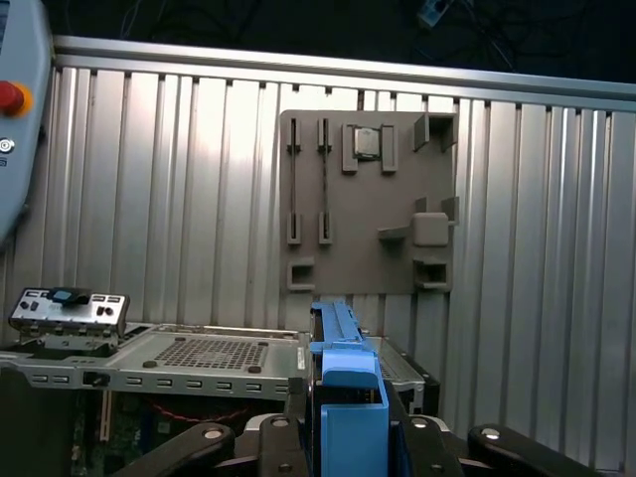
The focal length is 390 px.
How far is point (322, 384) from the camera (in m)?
0.12
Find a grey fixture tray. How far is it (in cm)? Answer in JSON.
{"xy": [370, 213], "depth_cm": 46.8}
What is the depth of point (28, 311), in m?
0.33
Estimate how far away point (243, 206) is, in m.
0.47
